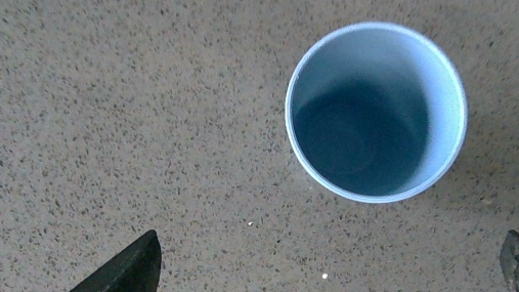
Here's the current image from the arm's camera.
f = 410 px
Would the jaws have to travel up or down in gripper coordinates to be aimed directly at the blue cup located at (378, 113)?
Down

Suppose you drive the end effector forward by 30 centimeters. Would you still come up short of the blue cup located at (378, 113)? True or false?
False

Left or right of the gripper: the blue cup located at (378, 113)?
right

